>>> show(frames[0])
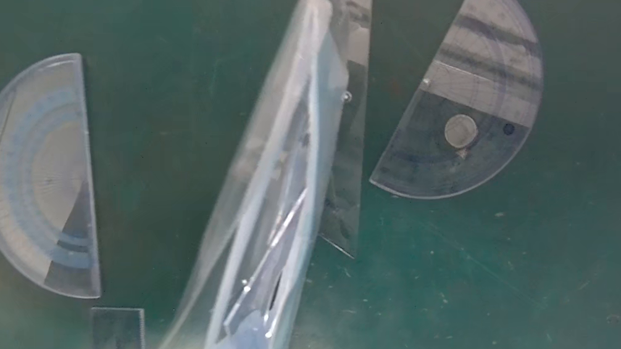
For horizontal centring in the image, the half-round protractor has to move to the left.
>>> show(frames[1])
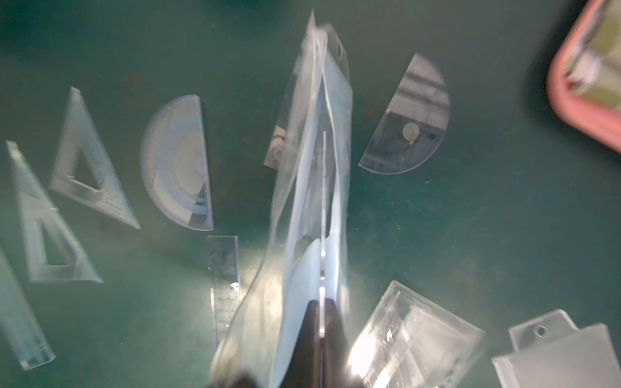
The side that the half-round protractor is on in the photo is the left.
